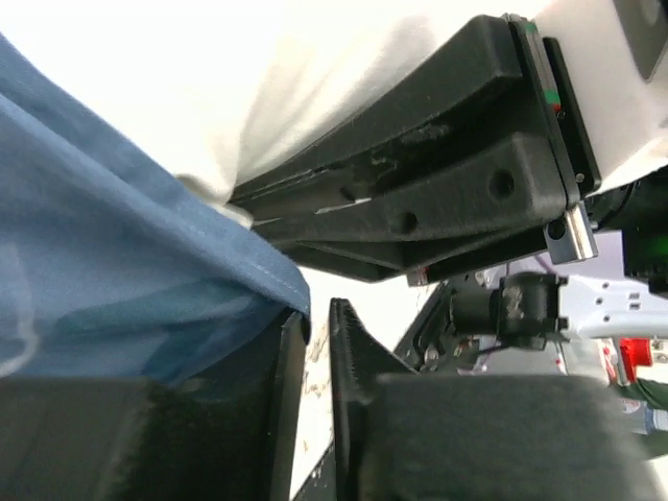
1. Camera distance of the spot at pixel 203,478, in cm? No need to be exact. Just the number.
5
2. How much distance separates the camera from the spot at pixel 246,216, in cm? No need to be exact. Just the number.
16
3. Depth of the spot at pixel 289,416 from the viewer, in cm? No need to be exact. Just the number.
10
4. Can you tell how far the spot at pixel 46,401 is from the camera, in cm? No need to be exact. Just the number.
3
